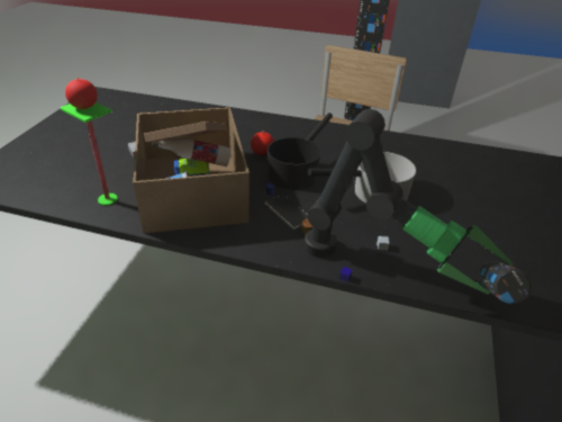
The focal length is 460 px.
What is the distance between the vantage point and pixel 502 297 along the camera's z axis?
0.973m

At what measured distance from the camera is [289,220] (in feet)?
4.374

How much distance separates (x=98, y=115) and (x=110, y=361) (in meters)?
1.129

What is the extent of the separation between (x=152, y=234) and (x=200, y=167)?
273mm

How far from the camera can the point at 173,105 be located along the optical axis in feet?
6.310

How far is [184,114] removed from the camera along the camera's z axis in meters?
1.508

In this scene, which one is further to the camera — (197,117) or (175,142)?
(197,117)

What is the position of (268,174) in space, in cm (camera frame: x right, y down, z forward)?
(-4.5, -11.7, 151.0)

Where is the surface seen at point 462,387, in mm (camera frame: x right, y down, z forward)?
(719, 702, 1852)

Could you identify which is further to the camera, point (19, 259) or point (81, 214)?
point (19, 259)

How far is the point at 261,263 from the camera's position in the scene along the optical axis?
3.925 ft

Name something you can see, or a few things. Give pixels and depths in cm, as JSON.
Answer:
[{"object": "pot", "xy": [295, 155], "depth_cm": 157.9}, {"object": "phone", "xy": [287, 211], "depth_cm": 136.6}, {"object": "bottle", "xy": [197, 150], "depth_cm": 137.0}]

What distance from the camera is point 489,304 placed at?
1.122m

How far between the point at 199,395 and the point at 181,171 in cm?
91.0

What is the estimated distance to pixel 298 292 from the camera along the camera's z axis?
2.217 meters

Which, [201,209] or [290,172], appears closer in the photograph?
[201,209]

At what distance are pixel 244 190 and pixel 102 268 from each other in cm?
134.4

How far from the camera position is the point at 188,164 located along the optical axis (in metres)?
1.415
